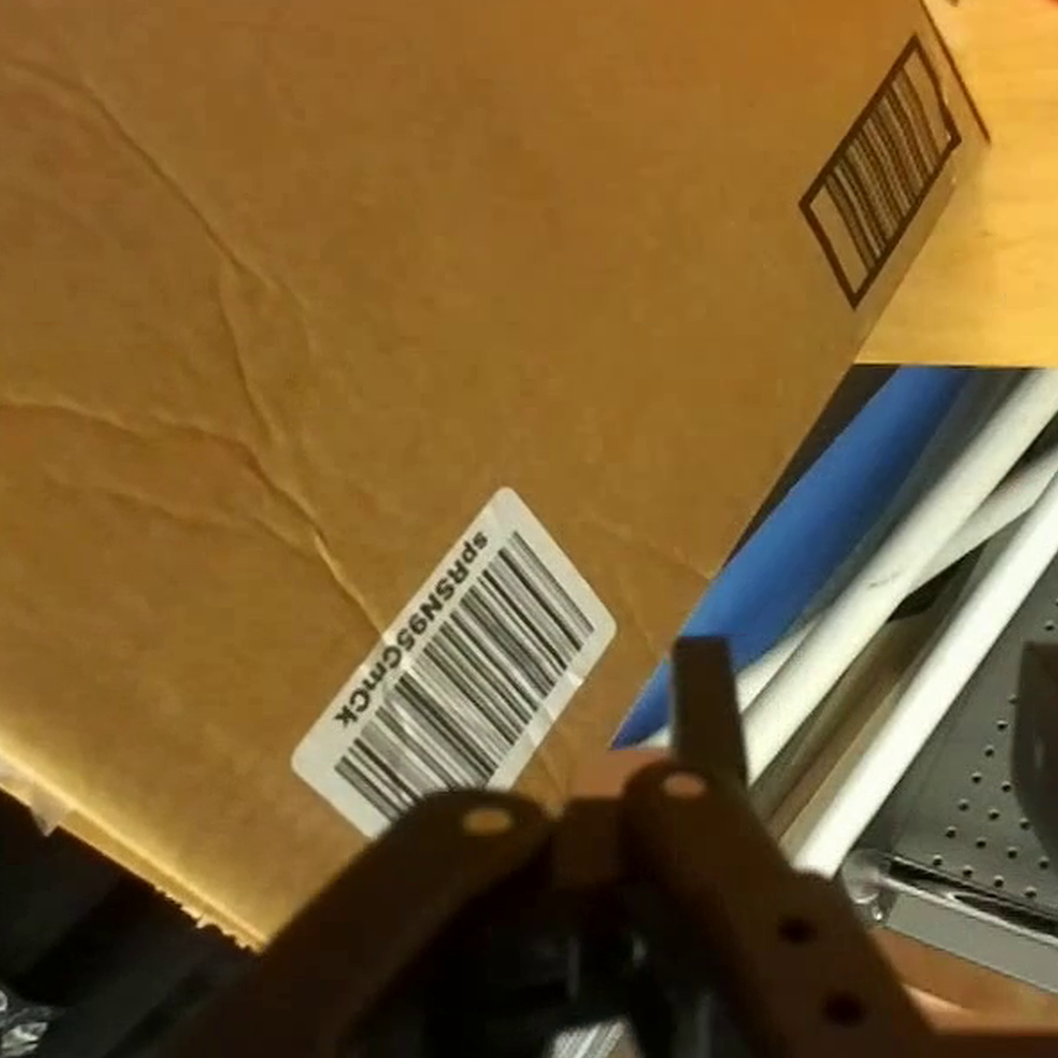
Okay, and how long is the white tag at (440, 717)?
8 cm

How far off is the white tag at (440, 717) from whoever took this picture?
28 cm

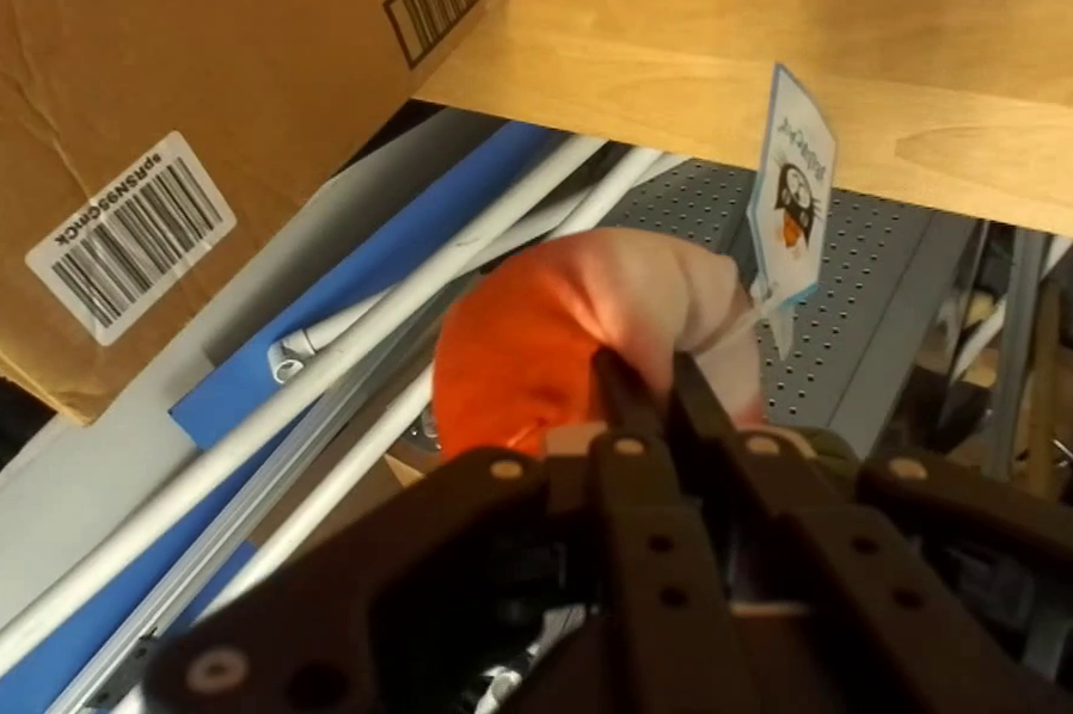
How far off is the white tag at (134, 238) from whoever took this picture?
34 cm

